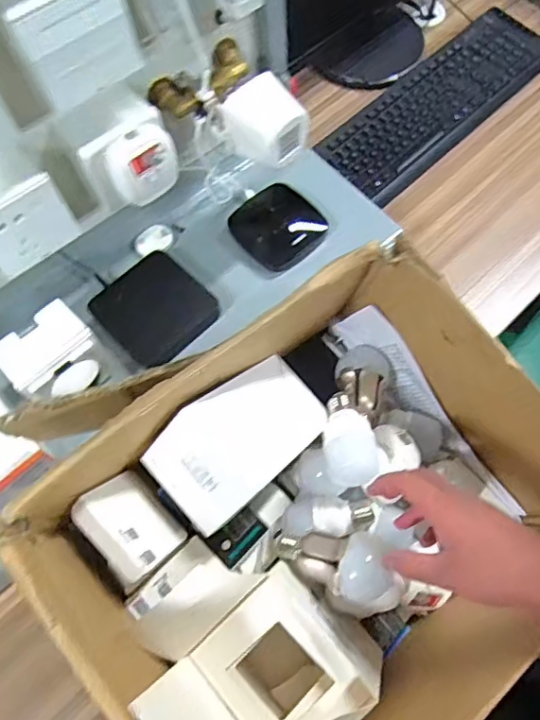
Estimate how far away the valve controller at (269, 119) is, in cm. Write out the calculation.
Edges: (237, 88), (292, 157)
Real span ≈ 9.1 cm
Span in pixels = √((292 − 237)² + (157 − 88)²) = 88 px
Focal length ≈ 560 px
Distance from the camera = focal length × real span / span in pixels = 560 × 9.1 / 88 = 57.9 cm
